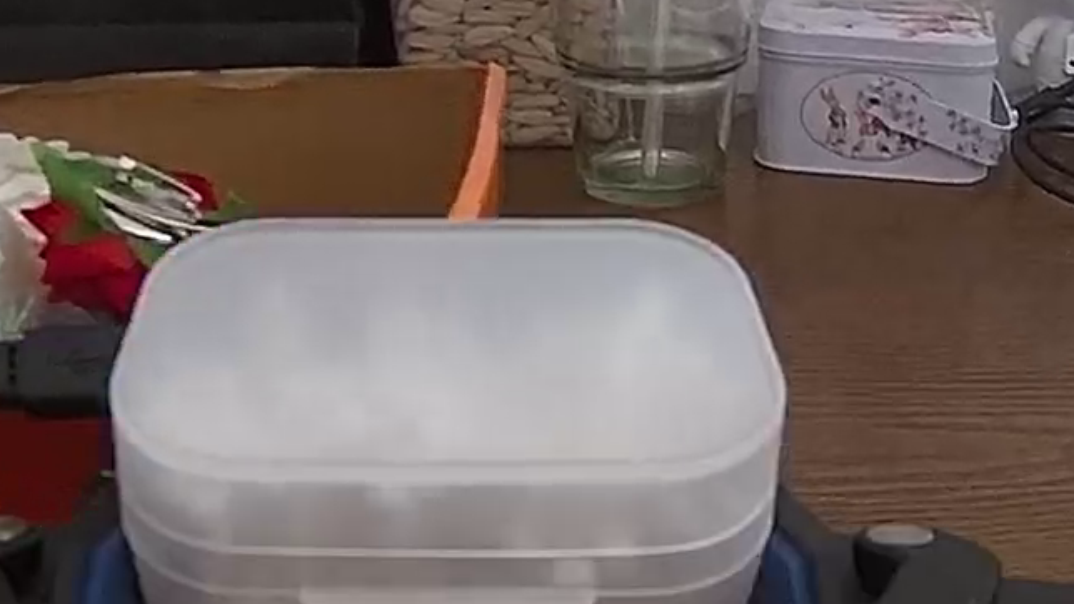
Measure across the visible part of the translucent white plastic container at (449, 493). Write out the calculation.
Physical size ≈ 5.4 cm
Edge pixels: (124, 517), (769, 517)
Apparent size = 769 - 124 = 645 px
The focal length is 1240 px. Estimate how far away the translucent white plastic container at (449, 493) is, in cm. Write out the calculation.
Distance from the camera = focal length * physical size / apparent size = 1240 * 5.4 / 645 = 10.4 cm
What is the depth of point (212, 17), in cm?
57.1
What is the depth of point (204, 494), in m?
0.095
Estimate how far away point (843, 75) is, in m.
0.507
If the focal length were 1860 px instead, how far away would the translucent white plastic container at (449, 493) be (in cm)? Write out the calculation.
Distance from the camera = focal length * physical size / apparent size = 1860 * 5.4 / 645 = 15.6 cm
